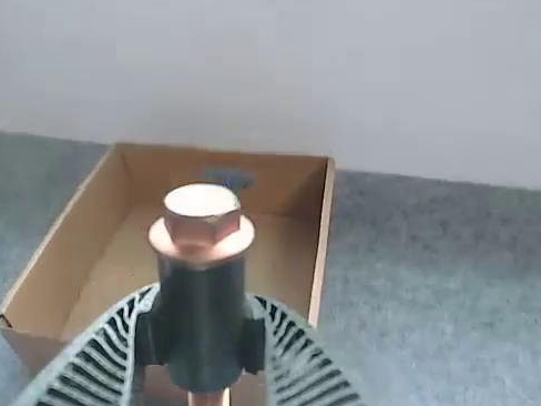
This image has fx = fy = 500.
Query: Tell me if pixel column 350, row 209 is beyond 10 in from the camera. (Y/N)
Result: Y
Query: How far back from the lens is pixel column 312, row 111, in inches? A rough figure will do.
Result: 17 in
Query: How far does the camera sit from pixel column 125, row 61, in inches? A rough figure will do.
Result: 18 in
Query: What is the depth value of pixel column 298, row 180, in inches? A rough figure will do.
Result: 16 in
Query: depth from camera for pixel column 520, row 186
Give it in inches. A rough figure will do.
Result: 18 in
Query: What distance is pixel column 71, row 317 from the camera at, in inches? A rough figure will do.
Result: 14 in
